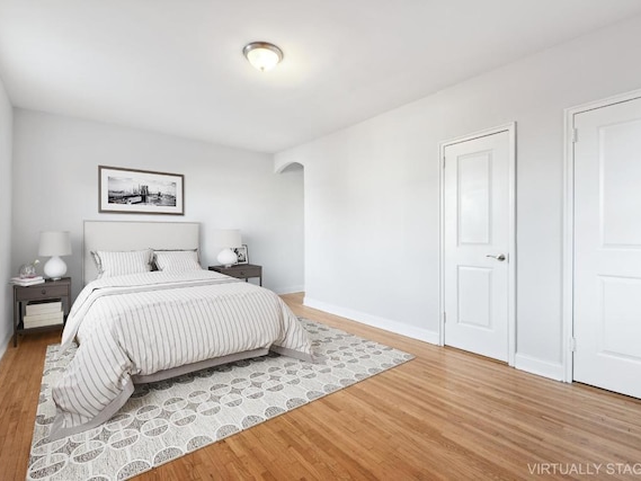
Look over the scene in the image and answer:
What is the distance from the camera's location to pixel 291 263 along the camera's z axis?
6.27 metres

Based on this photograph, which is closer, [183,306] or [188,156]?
[183,306]

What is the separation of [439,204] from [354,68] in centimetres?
155

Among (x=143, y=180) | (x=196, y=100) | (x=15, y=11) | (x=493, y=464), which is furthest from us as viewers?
(x=143, y=180)

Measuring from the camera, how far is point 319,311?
15.9 feet

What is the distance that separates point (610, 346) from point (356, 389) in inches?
72.0

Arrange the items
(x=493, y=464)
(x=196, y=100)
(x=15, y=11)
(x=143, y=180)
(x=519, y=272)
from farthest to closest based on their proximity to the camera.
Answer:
(x=143, y=180), (x=196, y=100), (x=519, y=272), (x=15, y=11), (x=493, y=464)

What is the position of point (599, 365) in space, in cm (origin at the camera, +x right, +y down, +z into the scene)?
(202, 90, 247)

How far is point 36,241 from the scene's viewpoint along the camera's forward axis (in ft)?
12.7

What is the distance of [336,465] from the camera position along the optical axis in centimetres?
163

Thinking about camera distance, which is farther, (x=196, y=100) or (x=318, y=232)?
(x=318, y=232)

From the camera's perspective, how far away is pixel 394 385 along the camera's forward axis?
8.20 ft

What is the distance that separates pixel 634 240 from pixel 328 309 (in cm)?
337

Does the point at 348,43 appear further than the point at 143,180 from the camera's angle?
No

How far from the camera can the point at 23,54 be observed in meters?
2.62

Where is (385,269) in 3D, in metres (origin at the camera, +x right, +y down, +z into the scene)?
(0.78, 0.35, 4.02)

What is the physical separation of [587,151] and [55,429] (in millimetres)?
3890

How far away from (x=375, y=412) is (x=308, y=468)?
66 cm

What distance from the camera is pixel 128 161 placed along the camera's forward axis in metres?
4.48

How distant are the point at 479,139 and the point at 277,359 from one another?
273 centimetres

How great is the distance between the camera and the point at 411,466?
1629 millimetres

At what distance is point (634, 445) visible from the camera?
1.82m

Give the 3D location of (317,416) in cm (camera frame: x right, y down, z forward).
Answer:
(-2, 109, 206)
